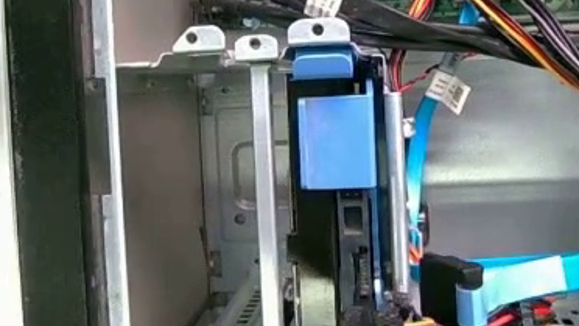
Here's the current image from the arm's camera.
0.37in wide hole, the blue block at (336, 125) pass or not -> no
From this vantage point, how far off is the blue block at (336, 125)? I need it in inches. -> 6.8in
